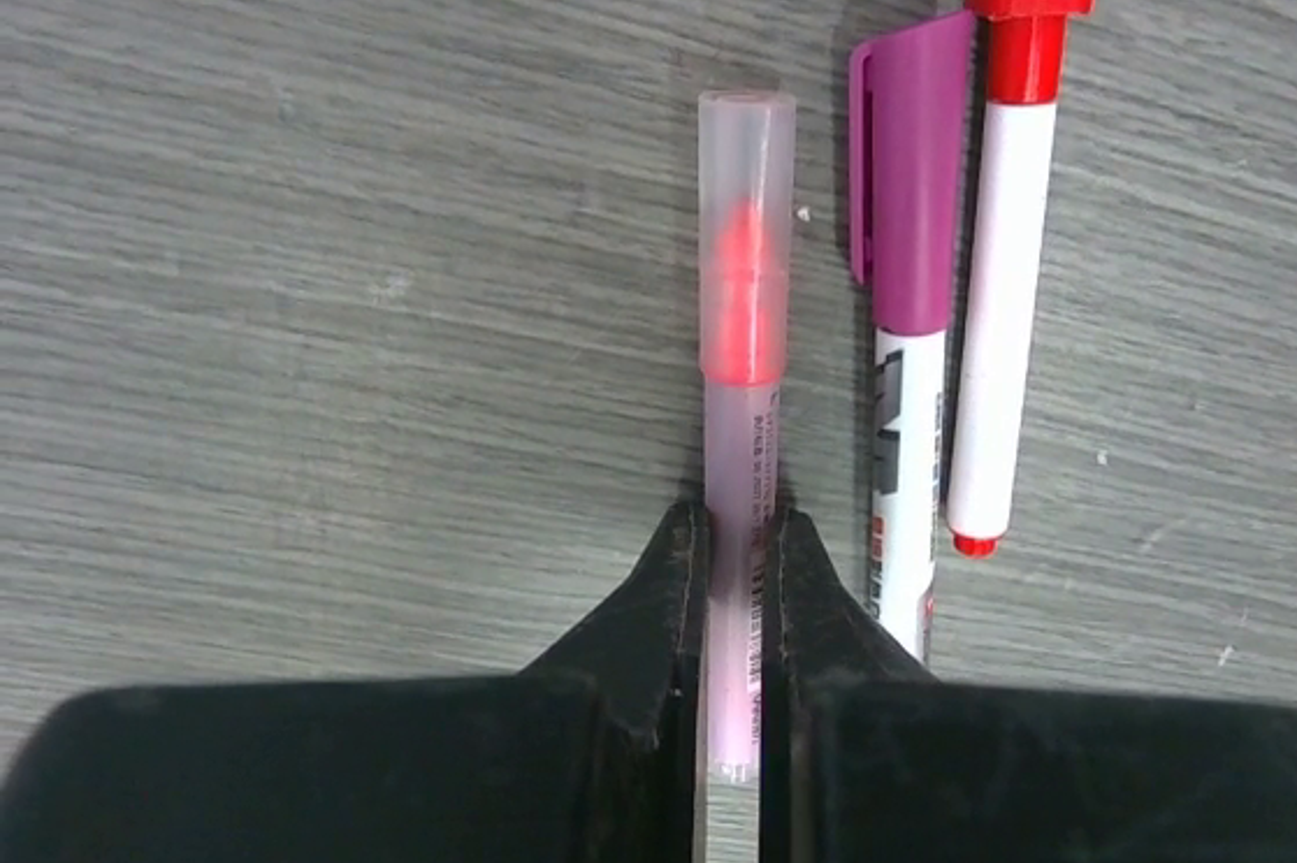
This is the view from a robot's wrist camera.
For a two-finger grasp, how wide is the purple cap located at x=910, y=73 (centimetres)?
roughly 1.4 cm
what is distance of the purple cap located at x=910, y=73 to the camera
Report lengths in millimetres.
roughly 112 mm
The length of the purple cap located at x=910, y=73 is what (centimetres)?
roughly 3.9 cm
